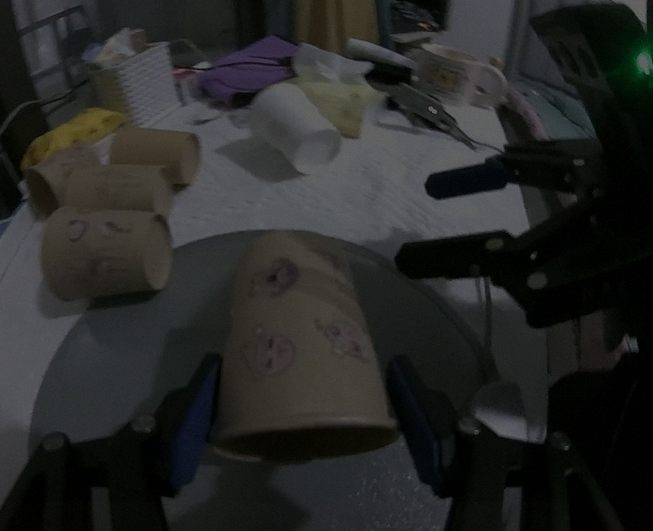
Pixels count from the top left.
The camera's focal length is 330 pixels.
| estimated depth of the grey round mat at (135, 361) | 0.176 meters |
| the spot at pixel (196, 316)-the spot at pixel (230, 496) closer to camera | the spot at pixel (230, 496) |
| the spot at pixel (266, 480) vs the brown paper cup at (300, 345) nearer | the brown paper cup at (300, 345) |
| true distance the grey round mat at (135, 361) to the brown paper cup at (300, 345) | 0.146 meters |
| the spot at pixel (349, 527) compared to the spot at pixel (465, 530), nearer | the spot at pixel (465, 530) |
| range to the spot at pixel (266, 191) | 0.291 meters |
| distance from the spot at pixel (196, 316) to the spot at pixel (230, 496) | 0.117 meters |
